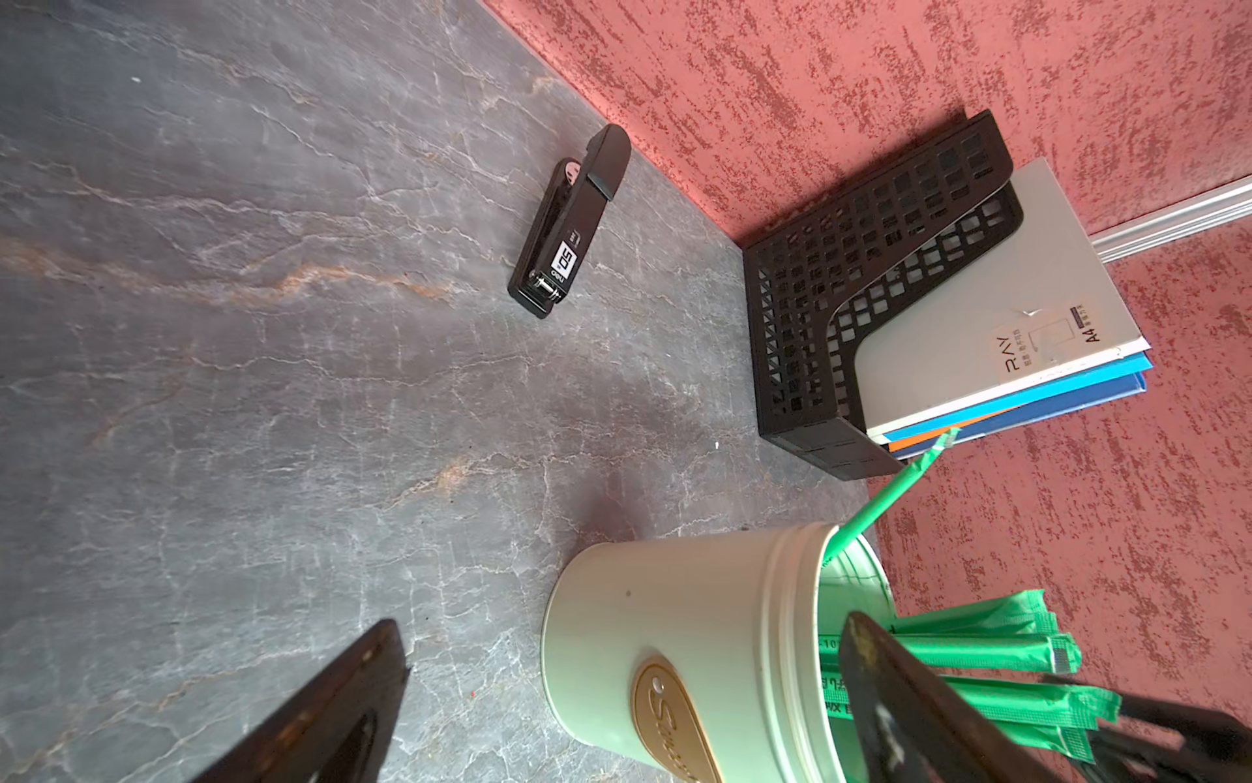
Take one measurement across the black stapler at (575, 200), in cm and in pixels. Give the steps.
True size ≈ 14.8 cm
Edge pixels: (525, 306), (612, 124)
Size in the image = √((612 - 525)² + (306 - 124)²) = 202 px
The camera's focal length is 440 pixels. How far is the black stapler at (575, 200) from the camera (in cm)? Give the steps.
Distance from the camera = focal length · true size / size in the image = 440 · 14.8 / 202 = 32.2 cm
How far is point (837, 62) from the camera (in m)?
0.417
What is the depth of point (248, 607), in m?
0.166
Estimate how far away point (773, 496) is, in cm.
49.4
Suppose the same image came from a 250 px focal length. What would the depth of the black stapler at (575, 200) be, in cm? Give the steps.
Distance from the camera = focal length · true size / size in the image = 250 · 14.8 / 202 = 18.3 cm
